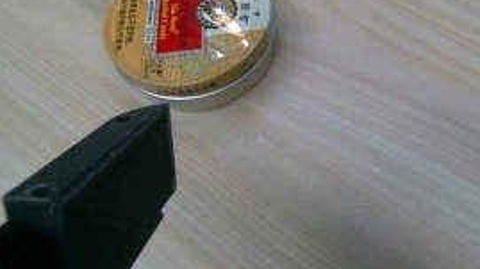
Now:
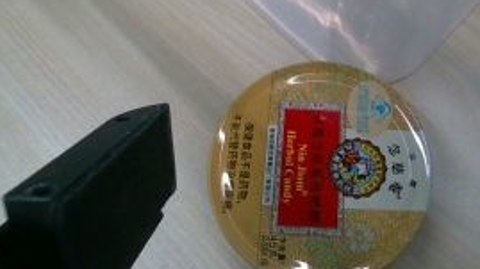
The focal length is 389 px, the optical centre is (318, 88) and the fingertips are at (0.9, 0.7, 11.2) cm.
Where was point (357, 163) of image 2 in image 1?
[215, 8]
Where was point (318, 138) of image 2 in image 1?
out of view
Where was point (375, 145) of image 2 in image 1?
out of view
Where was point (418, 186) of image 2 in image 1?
[261, 15]
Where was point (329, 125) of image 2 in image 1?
out of view
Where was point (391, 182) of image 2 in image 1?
[241, 15]
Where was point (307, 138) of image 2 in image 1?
out of view
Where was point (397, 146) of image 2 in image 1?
out of view
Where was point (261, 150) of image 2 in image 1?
[143, 11]
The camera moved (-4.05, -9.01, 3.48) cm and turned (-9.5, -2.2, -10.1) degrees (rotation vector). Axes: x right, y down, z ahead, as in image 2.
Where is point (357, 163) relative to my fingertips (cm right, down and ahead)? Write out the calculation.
Same point in image 1: (215, 8)
Lens distortion: small
Corrected for the turn = (215, 8) rotated by (9.5, 2.2, 10.1) degrees = (248, -78)
Disparity in y = -78 - 163 = -241 px
Pixels from centre = -78 - 88 = -166 px
Depth = (focal length * move down - pixels from centre * move ahead) / disparity = (389 * (-9.01) - (-166) * 3.48) / (-241) = (-3504.89 - (-577.68)) / (-241) = -2927.21 / (-241) = 12.1 cm
Right of the camera = (x - centre x) * depth / focal length = (357 - 318) * 12.1 / 389 = 1.2 cm
Down from the camera = (y - centre y) * depth / focal length = (163 - 88) * 12.1 / 389 = 2.3 cm
From the fingertips = (right, down, depth) - fingertips = (1.2, 2.3, 12.1) - (0.9, 0.7, 11.2) = (0.3, 1.6, 0.9) cm
Between the fingers? no
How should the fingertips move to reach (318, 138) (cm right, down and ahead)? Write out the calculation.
Same point in image 1: out of view, so can't triangulate
Estimated depth ~ 12.3 cm
Right of the camera = (x - centre x) * depth / focal length = (318 - 318) * 12.3 / 389 = 0.0 cm
Down from the camera = (y - centre y) * depth / focal length = (138 - 88) * 12.3 / 389 = 1.6 cm
From the fingertips = (right, down, depth) - fingertips = (0.0, 1.6, 12.3) - (0.9, 0.7, 11.2) = (-0.9, 0.9, 1.1) cm
Between the fingers? maybe
